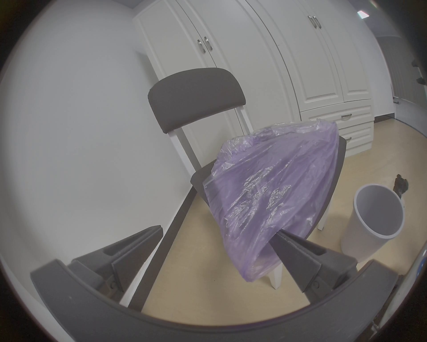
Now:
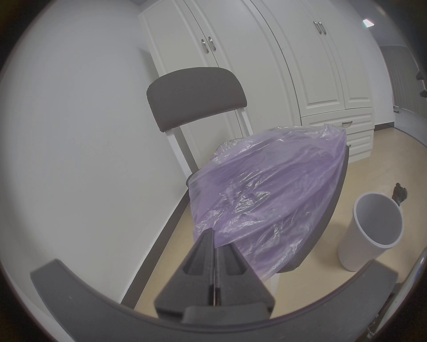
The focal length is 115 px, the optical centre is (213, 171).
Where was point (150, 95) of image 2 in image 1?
[151, 99]
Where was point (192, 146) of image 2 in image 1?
[194, 145]
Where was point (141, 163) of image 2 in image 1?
[145, 164]
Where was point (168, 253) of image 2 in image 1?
[175, 250]
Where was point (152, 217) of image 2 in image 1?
[158, 216]
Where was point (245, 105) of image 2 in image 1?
[244, 103]
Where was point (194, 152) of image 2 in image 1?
[196, 151]
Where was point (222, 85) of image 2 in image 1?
[220, 85]
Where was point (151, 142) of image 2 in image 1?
[154, 143]
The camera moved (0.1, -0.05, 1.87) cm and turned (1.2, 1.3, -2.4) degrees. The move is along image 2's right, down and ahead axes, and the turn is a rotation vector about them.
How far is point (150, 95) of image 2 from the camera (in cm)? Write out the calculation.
Same point in image 1: (151, 99)
Lens distortion: too large to triangulate
Depth by eye ~ 29.7 cm
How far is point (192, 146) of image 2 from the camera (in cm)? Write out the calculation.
Same point in image 1: (194, 145)
Lens distortion: small
With the camera's turn undone = (194, 145) rotated by (-1.2, -1.3, 2.4) degrees = (192, 147)
Shift in y = 147 - 146 = 1 px, too small to triangulate
Depth by eye ~ 83.4 cm
